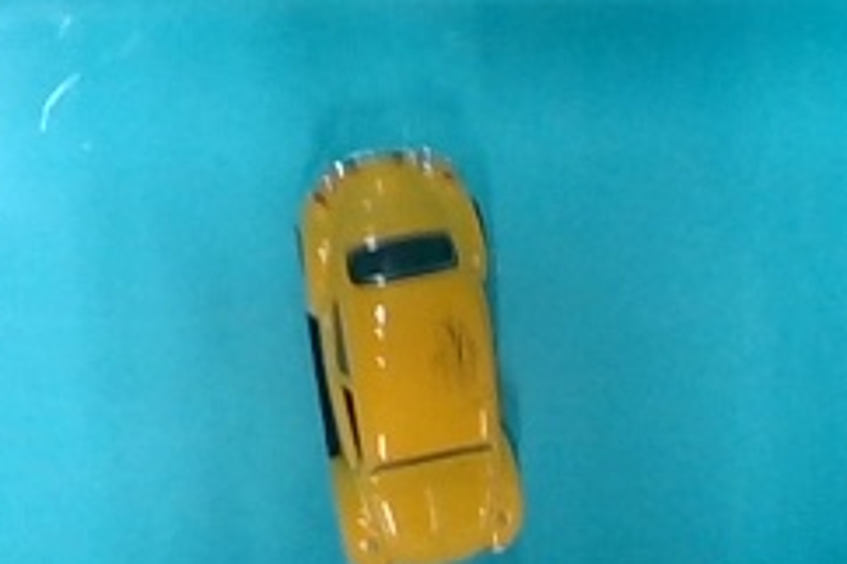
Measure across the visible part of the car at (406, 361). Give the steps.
Real span ≈ 4.4 cm
Endpoints: (315, 374), (496, 349)
Apparent span = sqrt((496 - 315)^2 + (374 - 349)^2) = 183 px
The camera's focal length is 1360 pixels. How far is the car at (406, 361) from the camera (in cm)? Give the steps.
Distance from the camera = focal length * real span / apparent span = 1360 * 4.4 / 183 = 32.7 cm
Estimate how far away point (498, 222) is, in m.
0.359
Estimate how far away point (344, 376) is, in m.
0.318
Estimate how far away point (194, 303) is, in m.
0.348
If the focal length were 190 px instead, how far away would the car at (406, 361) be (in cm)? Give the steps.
Distance from the camera = focal length * real span / apparent span = 190 * 4.4 / 183 = 4.6 cm
